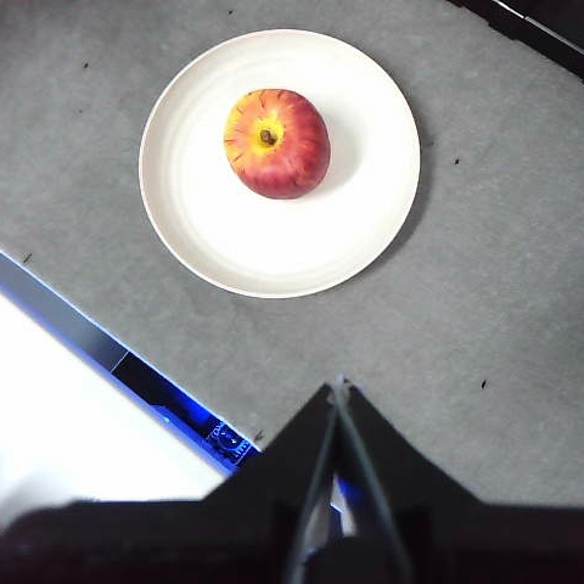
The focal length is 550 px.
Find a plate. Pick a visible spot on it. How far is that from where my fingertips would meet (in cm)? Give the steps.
Where the fingertips would meet: at (343, 396), depth ≈ 13.4 cm
Plate: at (252, 243), depth ≈ 39.8 cm
Forward = object depth - fingertip depth = 39.8 - 13.4 = 26.4 cm
Right of the fingertips ≈ -6.7 cm
Down from the fingertips ≈ -6.0 cm
Distance = √(forward² + right² + down²) = √(26.4² + (-6.7)² + (-6.0)²) = 27.9 cm
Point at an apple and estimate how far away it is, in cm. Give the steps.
Pixel: (276, 139)
Opposite edges: (277, 89), (277, 198)
Apparent size = 198 - 89 = 109 px
Real size ≈ 7.1 cm
Distance = focal length · real size / apparent size = 550 · 7.1 / 109 = 35.8 cm
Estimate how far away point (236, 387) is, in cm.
39.0
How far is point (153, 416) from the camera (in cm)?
38.8
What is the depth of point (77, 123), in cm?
42.5
